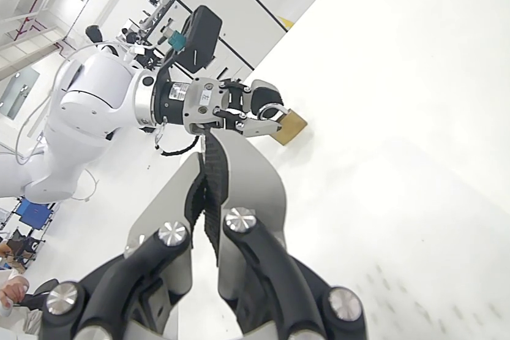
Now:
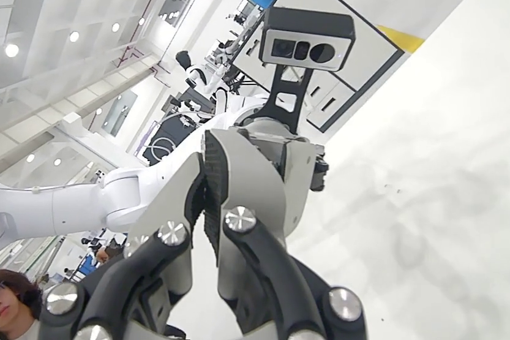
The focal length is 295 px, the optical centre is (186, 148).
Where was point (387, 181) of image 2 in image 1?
hidden
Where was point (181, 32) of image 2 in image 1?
[90, 6]
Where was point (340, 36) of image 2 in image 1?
moved
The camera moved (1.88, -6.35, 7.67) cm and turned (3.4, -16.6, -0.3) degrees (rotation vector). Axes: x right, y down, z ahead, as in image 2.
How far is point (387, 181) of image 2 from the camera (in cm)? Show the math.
In image 1: hidden, so can't triangulate
Depth by eye ≈ 35.2 cm
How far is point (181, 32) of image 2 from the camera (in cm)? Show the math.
In image 1: (90, 6)
Lens distortion: small
Corrected for the turn = (90, 6) rotated by (-3.4, 16.6, 0.3) degrees = (181, 33)
Disparity in y = 33 − 32 = 1 px, too small to triangulate
Depth by eye ≈ 591.0 cm
